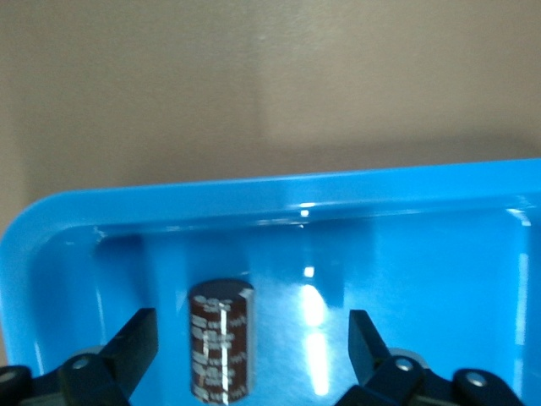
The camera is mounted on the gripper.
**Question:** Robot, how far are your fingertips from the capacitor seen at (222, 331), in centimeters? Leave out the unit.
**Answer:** 3.3

